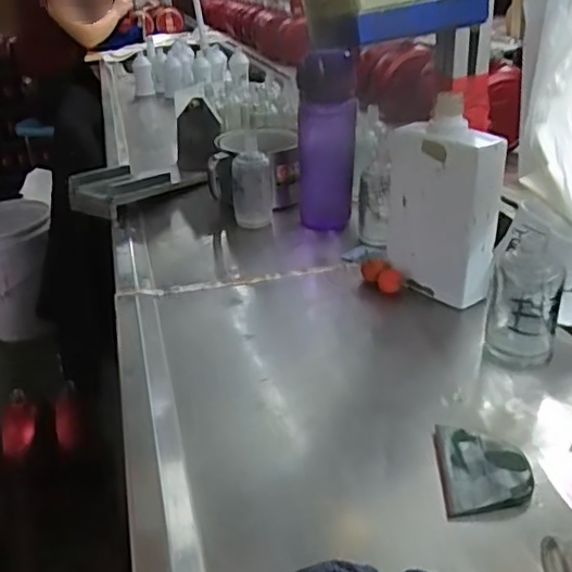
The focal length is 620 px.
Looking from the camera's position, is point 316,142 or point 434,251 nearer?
point 434,251

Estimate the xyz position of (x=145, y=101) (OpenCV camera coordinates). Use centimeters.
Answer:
(-37.4, -49.3, 161.2)

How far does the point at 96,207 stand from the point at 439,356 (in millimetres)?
522

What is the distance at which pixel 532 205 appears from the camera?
69.9 centimetres

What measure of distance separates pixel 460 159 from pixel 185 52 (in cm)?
133.5

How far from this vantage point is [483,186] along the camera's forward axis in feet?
2.05

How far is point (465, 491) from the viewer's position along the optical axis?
1.457 ft

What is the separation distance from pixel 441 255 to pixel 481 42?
222mm

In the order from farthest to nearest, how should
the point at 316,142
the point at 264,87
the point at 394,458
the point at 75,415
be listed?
1. the point at 264,87
2. the point at 75,415
3. the point at 316,142
4. the point at 394,458

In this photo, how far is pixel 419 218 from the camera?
2.228 feet

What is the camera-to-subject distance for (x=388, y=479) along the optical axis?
0.75 m

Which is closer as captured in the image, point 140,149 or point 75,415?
point 75,415

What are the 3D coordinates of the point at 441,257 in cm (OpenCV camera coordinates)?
(16.4, -3.1, 68.5)

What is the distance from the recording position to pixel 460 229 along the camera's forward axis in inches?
25.84

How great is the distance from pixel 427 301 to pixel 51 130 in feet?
7.11

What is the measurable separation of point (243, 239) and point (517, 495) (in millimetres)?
529

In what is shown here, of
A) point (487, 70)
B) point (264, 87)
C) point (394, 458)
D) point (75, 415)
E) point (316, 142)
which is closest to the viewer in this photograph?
point (487, 70)

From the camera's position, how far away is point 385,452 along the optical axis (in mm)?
749

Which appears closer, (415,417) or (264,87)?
(415,417)

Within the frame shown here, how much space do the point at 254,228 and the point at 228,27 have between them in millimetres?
1967

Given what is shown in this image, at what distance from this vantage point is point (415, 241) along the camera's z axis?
0.69 m

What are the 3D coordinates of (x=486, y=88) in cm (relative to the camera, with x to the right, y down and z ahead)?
(21.1, -21.0, 67.4)

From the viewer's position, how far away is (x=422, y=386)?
28.06 inches
